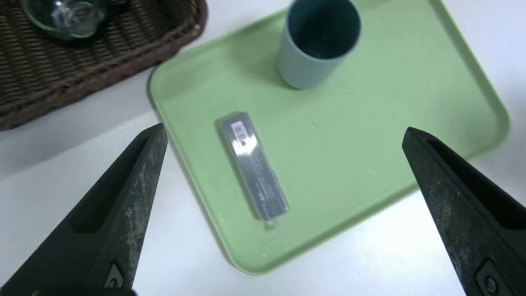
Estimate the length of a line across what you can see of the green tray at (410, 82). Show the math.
True span ≈ 38.7 cm
Edge pixels: (191, 180), (461, 36)
Apparent span = sqrt((461 - 191)^2 + (180 - 36)^2) = 306 px
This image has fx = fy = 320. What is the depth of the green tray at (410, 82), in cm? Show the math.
Distance = focal length * true span / apparent span = 320 * 38.7 / 306 = 40.5 cm
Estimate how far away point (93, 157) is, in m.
0.366
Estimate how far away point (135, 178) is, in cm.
9.2
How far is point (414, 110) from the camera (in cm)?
39.5
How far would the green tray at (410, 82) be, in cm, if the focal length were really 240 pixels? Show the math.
Distance = focal length * true span / apparent span = 240 * 38.7 / 306 = 30.4 cm
